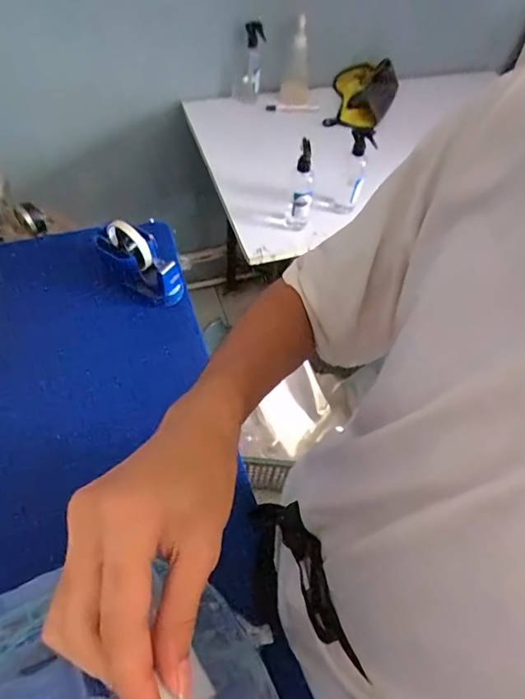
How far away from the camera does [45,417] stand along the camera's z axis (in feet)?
2.569

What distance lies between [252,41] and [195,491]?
4.234ft

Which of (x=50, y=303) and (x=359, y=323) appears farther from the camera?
(x=50, y=303)

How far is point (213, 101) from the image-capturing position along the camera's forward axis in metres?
1.275

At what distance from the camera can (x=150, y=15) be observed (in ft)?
2.710

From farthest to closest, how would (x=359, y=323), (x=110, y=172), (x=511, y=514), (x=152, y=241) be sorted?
(x=110, y=172) → (x=152, y=241) → (x=359, y=323) → (x=511, y=514)

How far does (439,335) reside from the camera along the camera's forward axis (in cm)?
25.6

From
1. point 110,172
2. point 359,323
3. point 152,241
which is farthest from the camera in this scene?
point 110,172

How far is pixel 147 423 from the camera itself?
86.8cm

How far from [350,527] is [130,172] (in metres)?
1.286

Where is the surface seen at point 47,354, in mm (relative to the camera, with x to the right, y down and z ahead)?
(-344, 9, 758)

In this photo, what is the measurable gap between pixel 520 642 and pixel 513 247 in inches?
7.16

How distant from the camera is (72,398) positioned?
2.613ft

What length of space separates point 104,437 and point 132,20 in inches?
27.14

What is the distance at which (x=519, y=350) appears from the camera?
0.212m

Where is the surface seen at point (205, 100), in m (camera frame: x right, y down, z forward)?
(-0.152, -0.662, 1.263)

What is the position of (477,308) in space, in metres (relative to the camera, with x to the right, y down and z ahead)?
(0.108, -0.020, 0.239)

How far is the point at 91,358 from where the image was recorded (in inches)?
31.14

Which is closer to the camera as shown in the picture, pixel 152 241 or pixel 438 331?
pixel 438 331

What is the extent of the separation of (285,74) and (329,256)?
3.600ft

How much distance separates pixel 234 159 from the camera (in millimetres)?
1206

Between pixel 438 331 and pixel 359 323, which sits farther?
pixel 359 323

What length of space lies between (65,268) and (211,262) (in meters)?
1.094
